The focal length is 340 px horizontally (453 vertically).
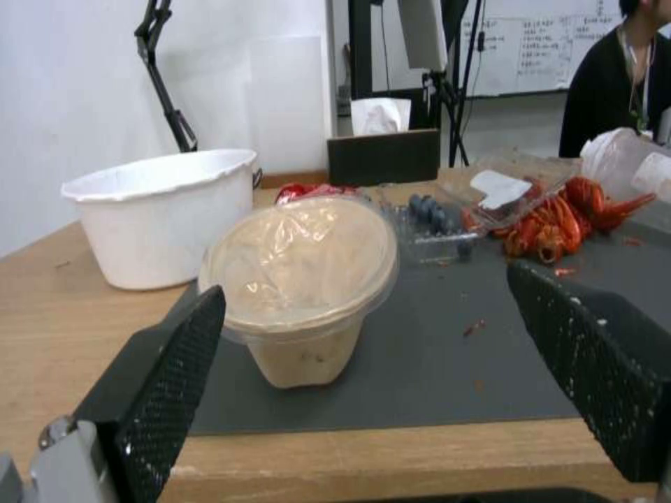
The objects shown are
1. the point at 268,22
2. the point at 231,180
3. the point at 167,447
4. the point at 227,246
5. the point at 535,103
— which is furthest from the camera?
the point at 535,103

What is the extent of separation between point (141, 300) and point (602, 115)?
79.58 inches

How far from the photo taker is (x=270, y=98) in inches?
28.22

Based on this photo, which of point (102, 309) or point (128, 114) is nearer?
point (102, 309)

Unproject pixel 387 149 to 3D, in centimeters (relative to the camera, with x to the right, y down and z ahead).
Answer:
(10.5, -15.9, 68.0)

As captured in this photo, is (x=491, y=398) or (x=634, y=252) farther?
(x=634, y=252)

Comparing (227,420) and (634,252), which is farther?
(634,252)

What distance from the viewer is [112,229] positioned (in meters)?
0.346

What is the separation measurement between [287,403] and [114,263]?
259mm

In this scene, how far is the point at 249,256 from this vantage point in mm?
295

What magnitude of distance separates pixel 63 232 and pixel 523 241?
0.724 metres

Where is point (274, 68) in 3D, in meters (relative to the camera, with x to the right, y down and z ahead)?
(-0.125, -0.288, 0.699)

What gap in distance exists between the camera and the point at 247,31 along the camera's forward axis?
72.2 cm

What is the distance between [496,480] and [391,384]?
75 millimetres

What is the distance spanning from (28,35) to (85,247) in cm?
47.7

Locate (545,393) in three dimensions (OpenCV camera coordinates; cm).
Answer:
(13.4, 6.6, 21.5)

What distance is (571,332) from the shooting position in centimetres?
8.6

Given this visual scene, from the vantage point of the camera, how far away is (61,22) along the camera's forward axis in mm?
711

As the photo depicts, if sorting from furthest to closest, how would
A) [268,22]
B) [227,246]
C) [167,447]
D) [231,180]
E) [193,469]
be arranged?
1. [268,22]
2. [231,180]
3. [227,246]
4. [193,469]
5. [167,447]

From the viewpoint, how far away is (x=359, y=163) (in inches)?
26.88

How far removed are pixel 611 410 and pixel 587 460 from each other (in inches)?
5.31

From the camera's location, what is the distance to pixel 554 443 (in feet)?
0.608

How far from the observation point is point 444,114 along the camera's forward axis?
8.004ft
